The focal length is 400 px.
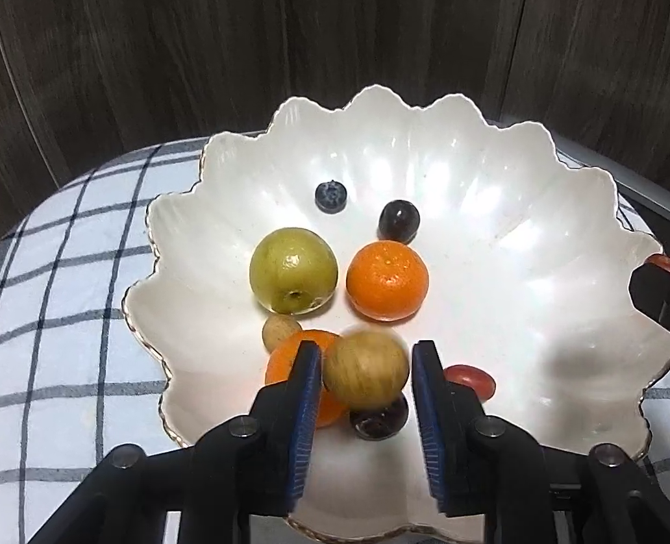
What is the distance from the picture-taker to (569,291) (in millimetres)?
220

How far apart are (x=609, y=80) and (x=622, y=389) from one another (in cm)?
39.3

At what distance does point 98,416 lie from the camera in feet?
0.636

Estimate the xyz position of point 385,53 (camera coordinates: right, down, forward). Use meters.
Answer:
(0.070, -0.322, 0.523)

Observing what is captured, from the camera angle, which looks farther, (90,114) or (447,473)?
(90,114)

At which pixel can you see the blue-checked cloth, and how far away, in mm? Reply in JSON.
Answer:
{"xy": [47, 329], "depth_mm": 226}

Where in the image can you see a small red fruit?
(472, 380)

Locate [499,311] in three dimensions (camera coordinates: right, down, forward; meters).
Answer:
(0.100, 0.025, 0.229)

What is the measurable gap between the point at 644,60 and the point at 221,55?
0.577 m

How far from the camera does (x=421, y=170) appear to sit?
282 millimetres

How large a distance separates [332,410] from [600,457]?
12.7 centimetres

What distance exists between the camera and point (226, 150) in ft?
0.786

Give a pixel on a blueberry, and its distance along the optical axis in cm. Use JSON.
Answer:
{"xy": [330, 196], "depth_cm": 27.3}

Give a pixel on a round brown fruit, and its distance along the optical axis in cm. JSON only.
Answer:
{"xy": [365, 371], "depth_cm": 11.2}

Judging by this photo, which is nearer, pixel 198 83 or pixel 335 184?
pixel 335 184

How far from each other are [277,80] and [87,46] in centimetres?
36.6

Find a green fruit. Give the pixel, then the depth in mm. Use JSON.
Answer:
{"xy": [293, 269], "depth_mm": 202}

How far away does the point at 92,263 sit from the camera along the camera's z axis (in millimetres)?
262

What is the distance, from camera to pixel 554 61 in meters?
0.381

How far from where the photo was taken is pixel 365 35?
51.9cm

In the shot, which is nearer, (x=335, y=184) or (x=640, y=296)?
(x=640, y=296)

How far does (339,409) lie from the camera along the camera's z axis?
0.175m

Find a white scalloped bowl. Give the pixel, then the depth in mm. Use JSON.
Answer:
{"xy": [501, 172], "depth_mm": 264}
